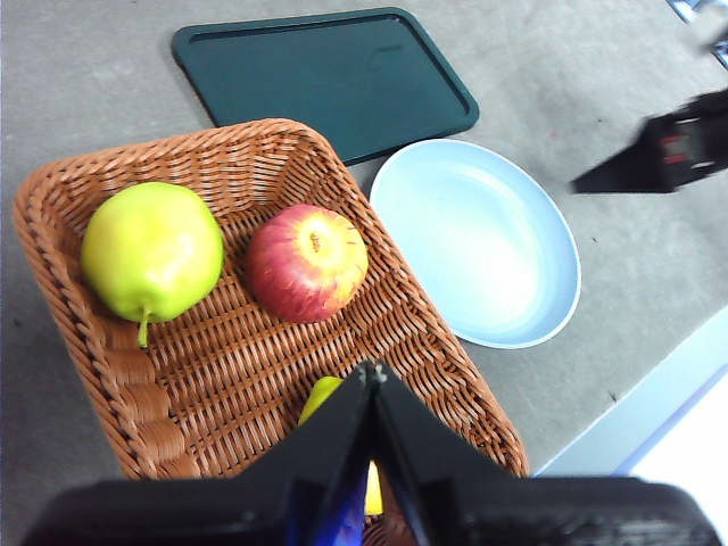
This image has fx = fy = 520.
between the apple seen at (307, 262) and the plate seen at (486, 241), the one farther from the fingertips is the plate.
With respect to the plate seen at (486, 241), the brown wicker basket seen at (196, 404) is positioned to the left in the frame.
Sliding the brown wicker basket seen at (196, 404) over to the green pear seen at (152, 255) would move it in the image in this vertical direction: up.
